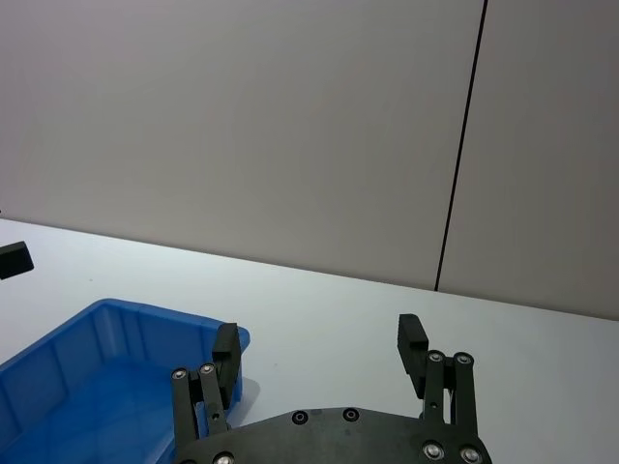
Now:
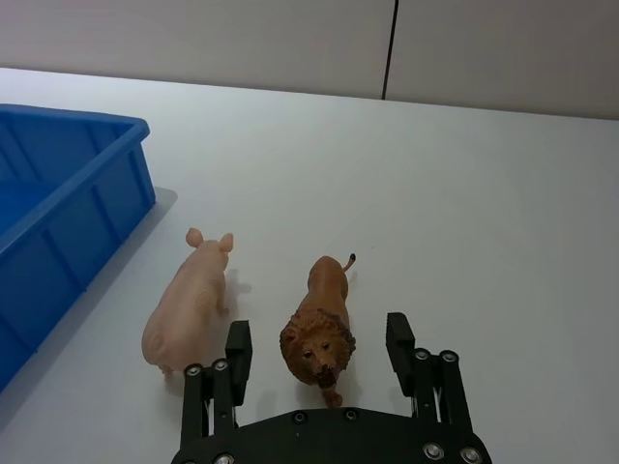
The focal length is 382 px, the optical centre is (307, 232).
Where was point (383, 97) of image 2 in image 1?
[436, 287]
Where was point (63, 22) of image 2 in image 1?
[174, 211]
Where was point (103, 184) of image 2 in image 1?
hidden
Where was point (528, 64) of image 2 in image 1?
[570, 271]
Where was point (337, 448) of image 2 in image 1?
on the gripper
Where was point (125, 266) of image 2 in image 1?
out of view
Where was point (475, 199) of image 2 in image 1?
[534, 414]
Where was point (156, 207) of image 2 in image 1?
[242, 399]
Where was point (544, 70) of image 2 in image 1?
[585, 276]
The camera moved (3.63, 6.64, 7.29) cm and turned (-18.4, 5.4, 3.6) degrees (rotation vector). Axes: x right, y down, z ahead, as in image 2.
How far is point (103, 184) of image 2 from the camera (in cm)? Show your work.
In image 1: hidden, so can't triangulate
Estimated depth ≈ 25.6 cm
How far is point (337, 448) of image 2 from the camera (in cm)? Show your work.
In image 1: it moves with the camera, so can't triangulate
Estimated depth ≈ 10.1 cm
